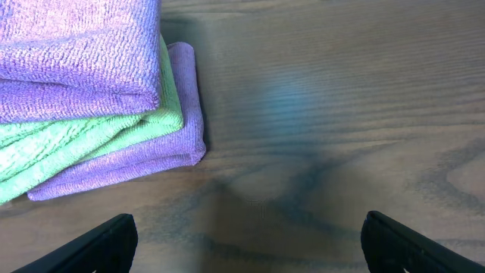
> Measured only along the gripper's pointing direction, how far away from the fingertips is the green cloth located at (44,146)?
6.6 cm
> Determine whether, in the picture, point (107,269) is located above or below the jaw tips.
Below
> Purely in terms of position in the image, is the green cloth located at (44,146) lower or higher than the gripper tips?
Higher
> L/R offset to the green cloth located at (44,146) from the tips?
Left: 12.8 cm
